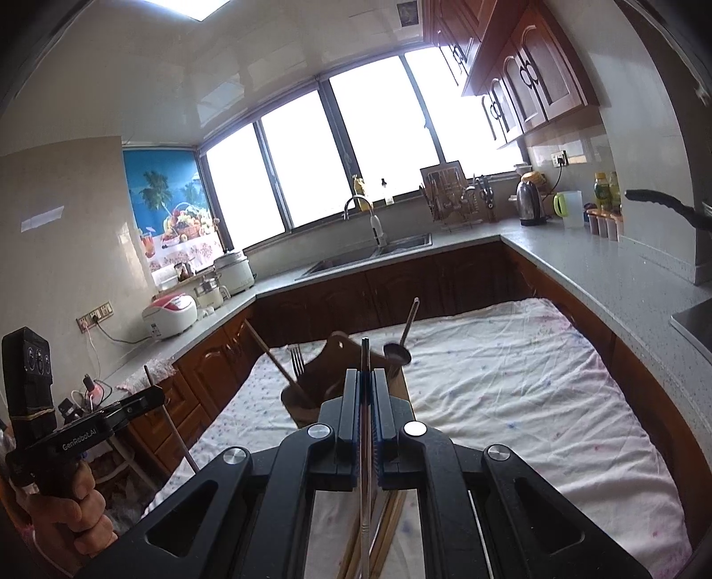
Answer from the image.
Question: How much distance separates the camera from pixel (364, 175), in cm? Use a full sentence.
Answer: Pixel (364, 175) lies at roughly 174.3 centimeters from the camera.

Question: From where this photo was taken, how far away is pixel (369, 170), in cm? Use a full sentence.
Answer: The z-distance from the camera to pixel (369, 170) is 172.4 centimeters.

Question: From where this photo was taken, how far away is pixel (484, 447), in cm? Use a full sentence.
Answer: The z-distance from the camera to pixel (484, 447) is 28.6 centimeters.

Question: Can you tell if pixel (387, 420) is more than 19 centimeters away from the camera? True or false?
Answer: false

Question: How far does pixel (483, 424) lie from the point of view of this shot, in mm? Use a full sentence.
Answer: From the lens, pixel (483, 424) is about 324 millimeters away.

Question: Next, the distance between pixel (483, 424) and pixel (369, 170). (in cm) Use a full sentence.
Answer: A string stretched from pixel (483, 424) to pixel (369, 170) would measure 177.4 centimeters.

